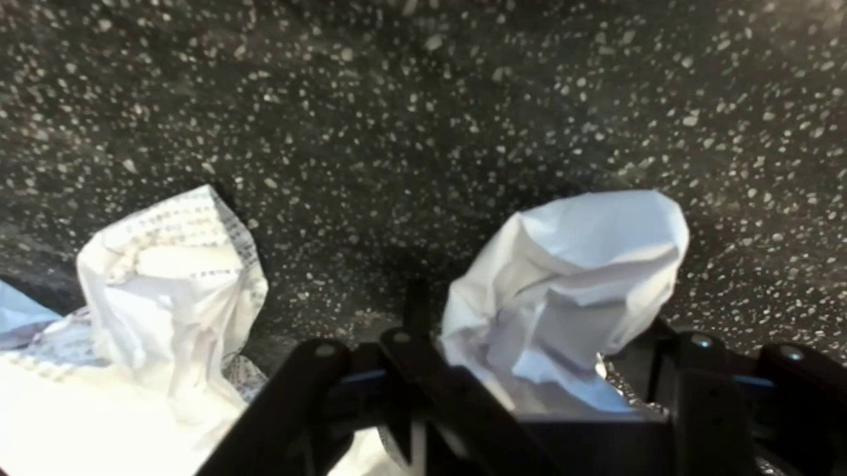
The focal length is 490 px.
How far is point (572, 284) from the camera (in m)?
0.13
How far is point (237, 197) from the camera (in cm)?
15.2
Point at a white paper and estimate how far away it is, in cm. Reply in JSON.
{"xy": [563, 289], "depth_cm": 12.8}
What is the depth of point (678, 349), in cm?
11.9
